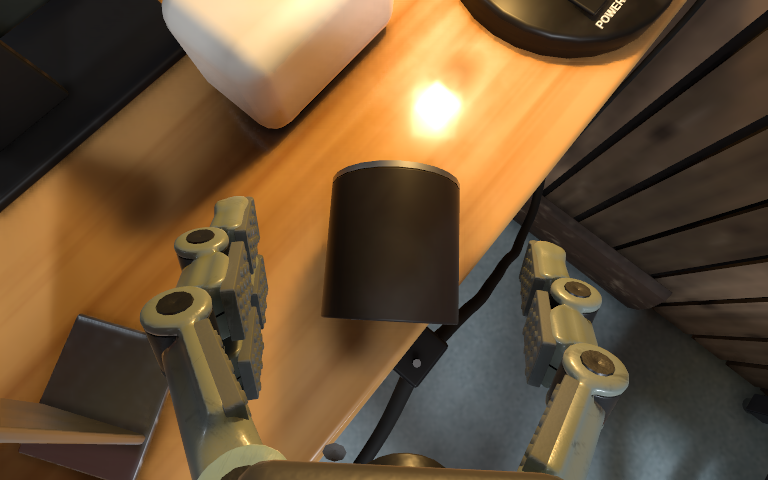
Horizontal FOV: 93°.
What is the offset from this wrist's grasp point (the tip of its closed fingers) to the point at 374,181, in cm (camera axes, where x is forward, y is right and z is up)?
(2.3, -0.8, 3.3)

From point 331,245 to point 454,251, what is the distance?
0.060m

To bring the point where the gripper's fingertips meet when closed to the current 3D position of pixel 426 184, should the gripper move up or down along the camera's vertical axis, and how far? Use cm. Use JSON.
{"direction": "up", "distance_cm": 3.2}

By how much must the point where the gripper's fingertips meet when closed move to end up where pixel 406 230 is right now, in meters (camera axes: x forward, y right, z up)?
(0.017, 0.007, 0.011)

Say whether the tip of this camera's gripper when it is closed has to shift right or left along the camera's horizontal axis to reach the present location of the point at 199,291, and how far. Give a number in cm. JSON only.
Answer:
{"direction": "left", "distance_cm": 4.8}

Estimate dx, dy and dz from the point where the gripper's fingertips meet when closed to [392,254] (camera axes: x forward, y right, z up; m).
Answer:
(0.014, 0.000, 0.000)

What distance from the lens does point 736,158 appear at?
19.86 inches

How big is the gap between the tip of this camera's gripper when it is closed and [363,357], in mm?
99

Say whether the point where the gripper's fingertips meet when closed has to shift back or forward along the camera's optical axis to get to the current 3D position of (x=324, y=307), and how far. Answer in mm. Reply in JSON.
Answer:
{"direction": "forward", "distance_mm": 29}

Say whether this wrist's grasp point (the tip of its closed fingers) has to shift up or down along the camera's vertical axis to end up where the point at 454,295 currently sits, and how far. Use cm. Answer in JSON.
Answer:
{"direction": "down", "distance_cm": 2.0}

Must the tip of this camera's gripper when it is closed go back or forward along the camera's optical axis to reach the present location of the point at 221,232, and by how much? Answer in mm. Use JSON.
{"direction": "back", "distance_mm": 33}

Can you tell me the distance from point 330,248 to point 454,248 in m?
0.060

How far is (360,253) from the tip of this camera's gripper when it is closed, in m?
0.023

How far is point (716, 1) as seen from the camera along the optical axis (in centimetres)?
38.7

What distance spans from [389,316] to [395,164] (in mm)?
69

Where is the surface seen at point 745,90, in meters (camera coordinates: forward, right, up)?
(0.435, 0.430, 0.178)

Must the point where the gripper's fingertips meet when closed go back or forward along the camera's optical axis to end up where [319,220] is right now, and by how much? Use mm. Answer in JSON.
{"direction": "forward", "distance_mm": 92}

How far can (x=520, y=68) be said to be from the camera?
0.858 ft

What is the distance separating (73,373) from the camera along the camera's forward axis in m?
0.214

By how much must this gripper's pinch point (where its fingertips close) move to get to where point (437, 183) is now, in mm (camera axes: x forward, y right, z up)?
(28, 22, 33)
